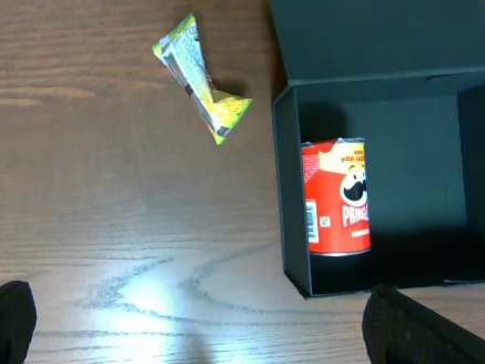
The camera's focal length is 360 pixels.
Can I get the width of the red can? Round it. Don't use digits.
Five centimetres

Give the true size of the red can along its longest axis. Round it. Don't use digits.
Ten centimetres

